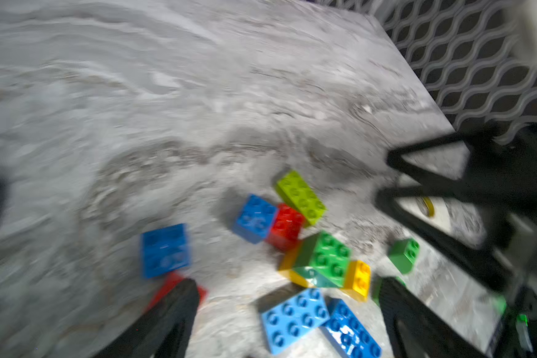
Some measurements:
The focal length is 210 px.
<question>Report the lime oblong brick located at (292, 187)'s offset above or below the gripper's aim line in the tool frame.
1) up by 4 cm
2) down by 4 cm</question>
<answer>2</answer>
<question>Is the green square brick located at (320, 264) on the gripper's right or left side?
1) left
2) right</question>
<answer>2</answer>
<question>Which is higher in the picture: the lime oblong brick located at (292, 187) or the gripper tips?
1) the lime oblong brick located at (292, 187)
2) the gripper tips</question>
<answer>1</answer>
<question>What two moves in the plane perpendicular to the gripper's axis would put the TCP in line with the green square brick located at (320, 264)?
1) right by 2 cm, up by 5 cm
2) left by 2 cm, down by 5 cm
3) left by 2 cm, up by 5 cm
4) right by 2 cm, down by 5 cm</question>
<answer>4</answer>
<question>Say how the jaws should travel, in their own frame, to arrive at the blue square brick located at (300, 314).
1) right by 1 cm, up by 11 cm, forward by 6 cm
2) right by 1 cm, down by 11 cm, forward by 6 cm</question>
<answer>2</answer>
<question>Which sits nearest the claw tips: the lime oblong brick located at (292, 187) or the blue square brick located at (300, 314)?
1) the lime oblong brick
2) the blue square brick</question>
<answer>2</answer>
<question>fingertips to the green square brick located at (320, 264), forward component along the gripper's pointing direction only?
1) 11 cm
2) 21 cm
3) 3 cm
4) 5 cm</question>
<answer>4</answer>
